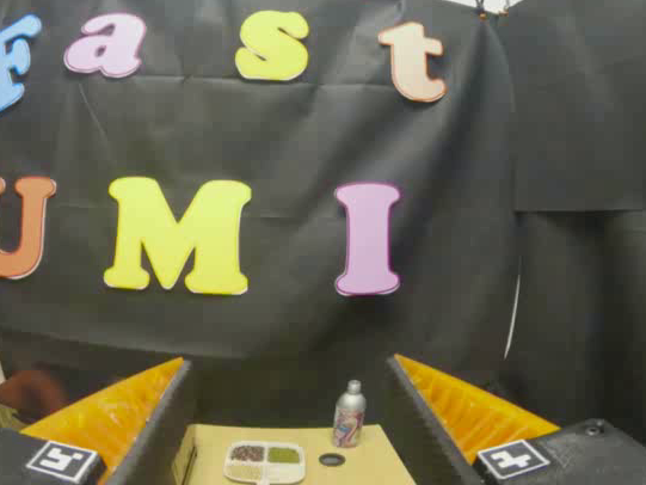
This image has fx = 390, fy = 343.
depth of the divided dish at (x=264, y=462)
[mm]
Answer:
670 millimeters.
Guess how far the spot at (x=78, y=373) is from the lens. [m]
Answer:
0.749 meters.
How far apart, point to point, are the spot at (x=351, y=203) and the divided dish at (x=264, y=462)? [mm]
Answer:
722 millimeters.
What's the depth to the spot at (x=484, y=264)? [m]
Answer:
1.044 meters.
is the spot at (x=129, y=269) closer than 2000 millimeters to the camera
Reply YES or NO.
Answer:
YES.
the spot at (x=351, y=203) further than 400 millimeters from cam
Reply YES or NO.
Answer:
YES.
